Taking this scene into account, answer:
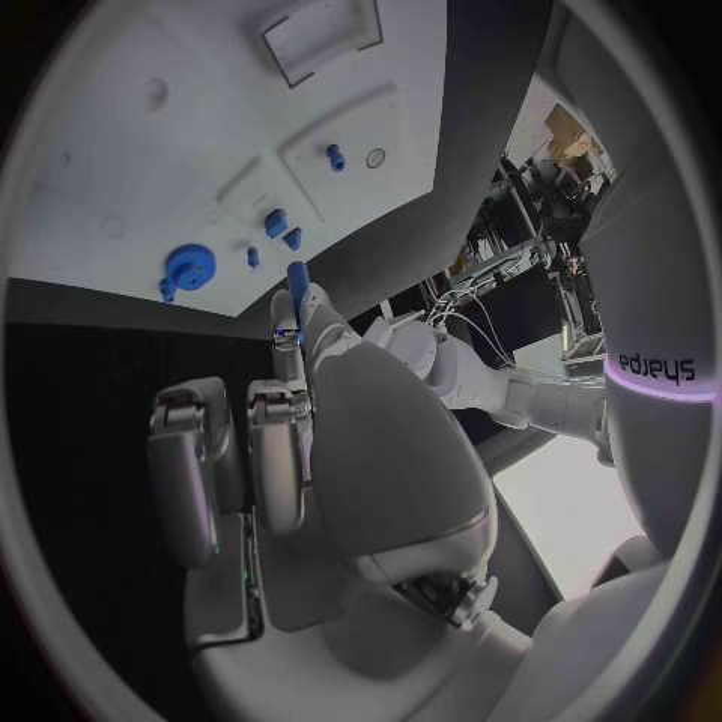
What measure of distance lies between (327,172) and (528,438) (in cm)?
299.7

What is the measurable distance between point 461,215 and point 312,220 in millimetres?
327

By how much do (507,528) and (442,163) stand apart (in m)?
2.537

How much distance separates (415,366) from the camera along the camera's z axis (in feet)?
0.967

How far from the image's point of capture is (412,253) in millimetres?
450

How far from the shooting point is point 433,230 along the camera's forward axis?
385 mm

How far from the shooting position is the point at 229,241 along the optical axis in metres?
0.193

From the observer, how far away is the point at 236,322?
38.1cm

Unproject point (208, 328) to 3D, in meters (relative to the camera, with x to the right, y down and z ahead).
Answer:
(-0.294, -0.051, 0.337)

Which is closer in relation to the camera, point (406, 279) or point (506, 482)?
point (406, 279)

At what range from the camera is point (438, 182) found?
0.249 meters

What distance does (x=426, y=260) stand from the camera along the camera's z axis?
52.4cm

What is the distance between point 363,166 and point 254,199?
0.116m

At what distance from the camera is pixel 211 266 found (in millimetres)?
195

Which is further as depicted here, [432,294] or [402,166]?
[432,294]

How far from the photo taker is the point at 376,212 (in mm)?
268

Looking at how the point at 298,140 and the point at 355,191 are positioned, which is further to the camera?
the point at 355,191

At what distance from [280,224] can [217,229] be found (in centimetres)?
7.1

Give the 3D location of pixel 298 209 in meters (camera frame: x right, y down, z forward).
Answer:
(-0.066, -0.138, 0.202)

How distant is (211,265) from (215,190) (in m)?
0.082

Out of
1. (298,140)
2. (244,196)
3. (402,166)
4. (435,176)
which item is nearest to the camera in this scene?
(298,140)

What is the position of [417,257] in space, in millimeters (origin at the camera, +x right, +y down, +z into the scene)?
(160, -214, 486)

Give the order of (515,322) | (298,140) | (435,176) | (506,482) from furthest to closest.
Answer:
(506,482) > (515,322) > (435,176) > (298,140)
